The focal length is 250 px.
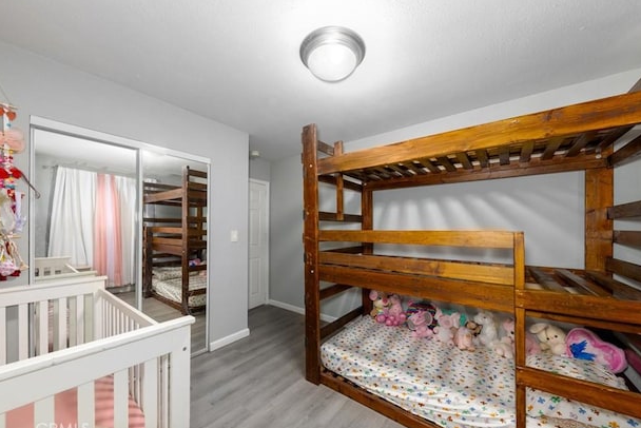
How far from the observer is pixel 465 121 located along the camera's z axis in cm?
237

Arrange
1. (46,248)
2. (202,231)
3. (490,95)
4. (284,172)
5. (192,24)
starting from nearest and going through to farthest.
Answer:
(192,24)
(46,248)
(490,95)
(202,231)
(284,172)

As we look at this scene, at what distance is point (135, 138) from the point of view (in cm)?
200

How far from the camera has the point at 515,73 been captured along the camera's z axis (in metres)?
1.75

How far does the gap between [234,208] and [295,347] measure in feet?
5.41

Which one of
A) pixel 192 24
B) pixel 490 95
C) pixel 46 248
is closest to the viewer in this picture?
pixel 192 24

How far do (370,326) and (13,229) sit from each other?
2757 mm

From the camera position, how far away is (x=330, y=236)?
2.00 m

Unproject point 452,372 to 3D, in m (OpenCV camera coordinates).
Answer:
(0.94, 1.14, 1.78)

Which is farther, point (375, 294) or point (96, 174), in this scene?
point (375, 294)

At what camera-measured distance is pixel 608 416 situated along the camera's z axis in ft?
4.22

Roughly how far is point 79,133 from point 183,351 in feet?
5.82

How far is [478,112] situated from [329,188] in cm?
177

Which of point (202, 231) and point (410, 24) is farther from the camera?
point (202, 231)

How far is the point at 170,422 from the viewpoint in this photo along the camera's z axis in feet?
3.33

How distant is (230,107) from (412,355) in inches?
104

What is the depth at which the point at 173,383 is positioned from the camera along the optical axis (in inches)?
39.2

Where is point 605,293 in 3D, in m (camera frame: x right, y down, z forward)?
(1.50, 0.42, 1.32)

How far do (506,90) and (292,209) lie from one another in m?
2.75

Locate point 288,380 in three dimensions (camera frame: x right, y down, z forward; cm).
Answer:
(-27, 139, 205)

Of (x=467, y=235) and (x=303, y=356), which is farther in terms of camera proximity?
(x=303, y=356)

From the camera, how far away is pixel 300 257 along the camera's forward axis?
3621 mm

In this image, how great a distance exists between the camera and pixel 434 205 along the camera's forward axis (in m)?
2.55
